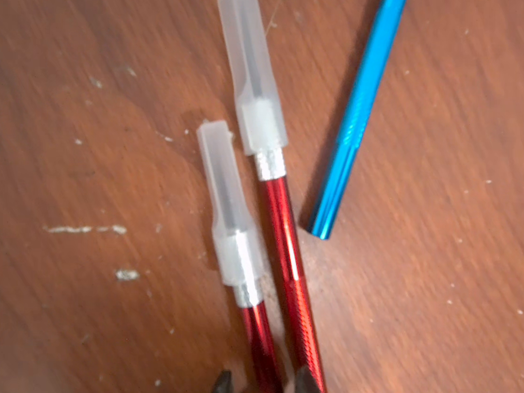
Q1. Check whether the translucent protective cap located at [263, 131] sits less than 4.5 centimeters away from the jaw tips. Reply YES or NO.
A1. NO

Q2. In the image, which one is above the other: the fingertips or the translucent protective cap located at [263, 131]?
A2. the translucent protective cap located at [263, 131]

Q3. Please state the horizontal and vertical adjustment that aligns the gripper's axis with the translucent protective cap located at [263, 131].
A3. 0.1 centimeters left and 6.4 centimeters up

